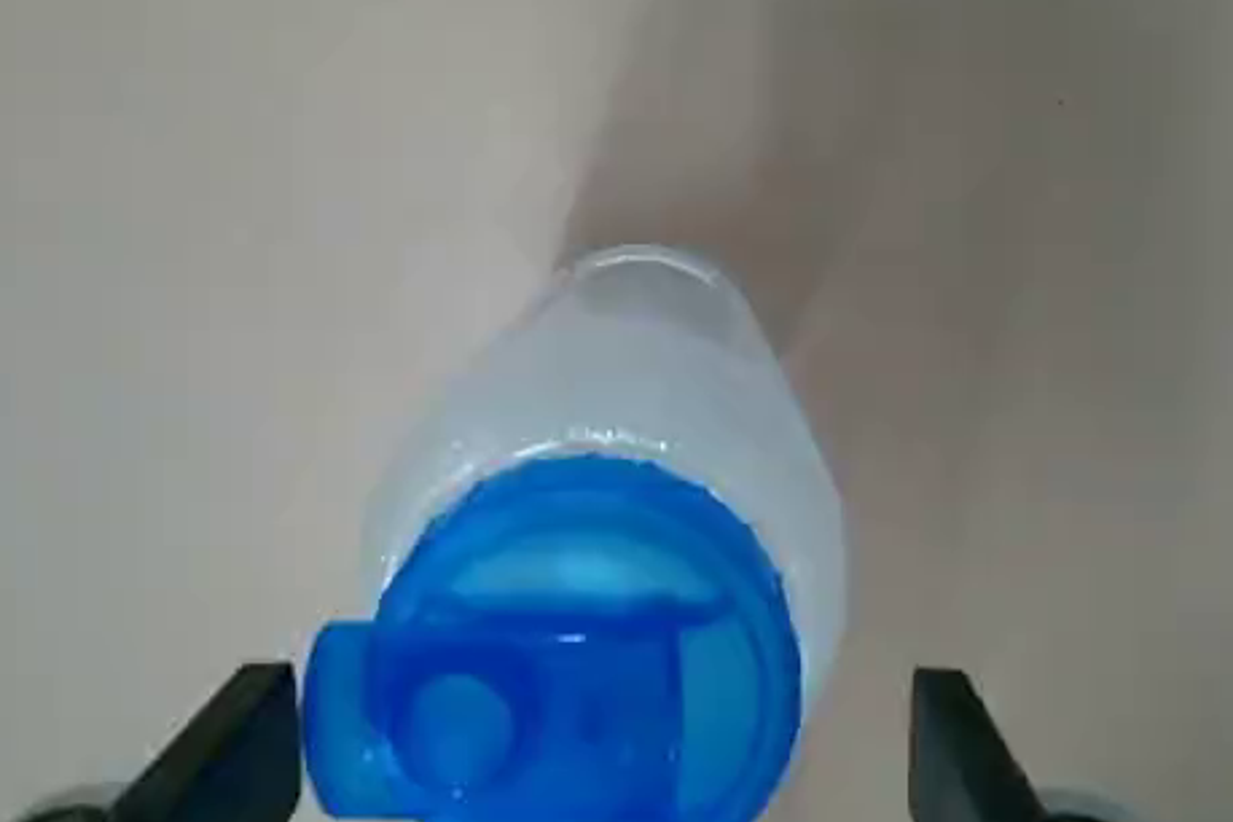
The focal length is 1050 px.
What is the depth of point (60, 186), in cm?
37.1
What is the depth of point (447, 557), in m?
0.141
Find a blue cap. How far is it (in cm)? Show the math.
Location: (568, 686)
Edge pixels: (382, 599), (792, 746)
Size in pixels = sqrt((792 - 382)^2 + (746 - 599)^2) = 436 px
Actual size ≈ 5.9 cm
Depth = focal length * actual size / size in pixels = 1050 * 5.9 / 436 = 14.2 cm
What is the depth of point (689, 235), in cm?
37.4
